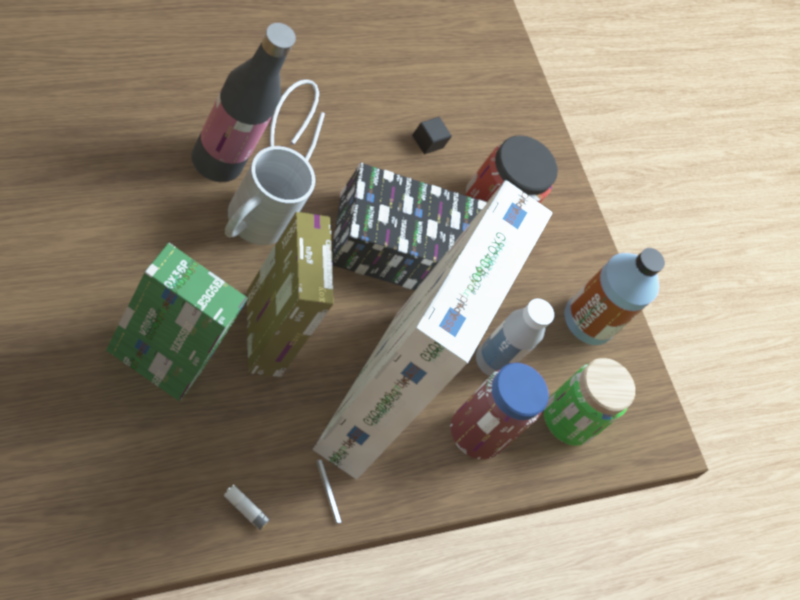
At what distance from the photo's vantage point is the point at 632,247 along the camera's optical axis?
2926mm

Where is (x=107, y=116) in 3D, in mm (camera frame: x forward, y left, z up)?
(1678, 322, 202)

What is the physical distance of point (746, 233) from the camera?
3.060 m

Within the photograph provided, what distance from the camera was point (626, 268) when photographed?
1694 mm

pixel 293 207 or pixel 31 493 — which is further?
pixel 293 207

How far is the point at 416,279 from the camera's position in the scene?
67.10 inches

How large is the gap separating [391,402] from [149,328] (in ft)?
0.805

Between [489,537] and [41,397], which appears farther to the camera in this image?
[489,537]

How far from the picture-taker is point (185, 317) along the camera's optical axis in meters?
1.432

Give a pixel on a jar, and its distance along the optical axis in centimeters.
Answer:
(499, 411), 156.6 centimeters

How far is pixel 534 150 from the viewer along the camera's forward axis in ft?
5.789

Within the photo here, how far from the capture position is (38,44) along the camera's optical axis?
5.540ft

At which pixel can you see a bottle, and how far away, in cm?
[614,296], 170.3 cm

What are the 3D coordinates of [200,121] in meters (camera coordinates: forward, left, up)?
(1.722, 0.225, 0.201)

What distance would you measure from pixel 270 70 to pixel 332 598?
1.062 metres

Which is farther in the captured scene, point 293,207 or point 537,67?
point 537,67

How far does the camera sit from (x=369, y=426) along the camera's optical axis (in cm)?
149.9

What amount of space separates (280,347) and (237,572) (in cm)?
22.8

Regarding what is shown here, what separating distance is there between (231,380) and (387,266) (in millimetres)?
227
